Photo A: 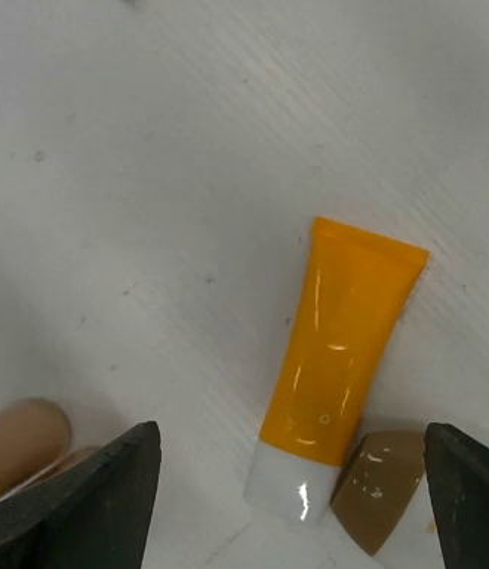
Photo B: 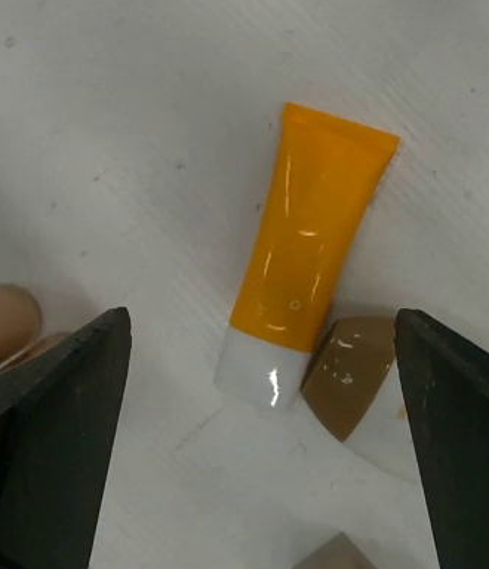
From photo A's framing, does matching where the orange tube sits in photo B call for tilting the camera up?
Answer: no
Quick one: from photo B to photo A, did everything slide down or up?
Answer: down
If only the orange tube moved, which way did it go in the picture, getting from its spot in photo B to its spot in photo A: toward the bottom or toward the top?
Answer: toward the bottom
